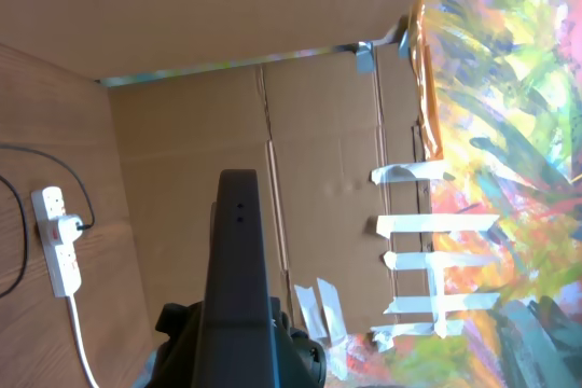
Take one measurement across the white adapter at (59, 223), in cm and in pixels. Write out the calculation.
Physical size ≈ 20.9 cm
Edges: (51, 186), (75, 291)
Size in the image = √((75 - 51)² + (291 - 186)²) = 108 px
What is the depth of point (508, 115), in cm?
92.2
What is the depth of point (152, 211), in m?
1.028
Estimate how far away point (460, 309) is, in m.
1.007
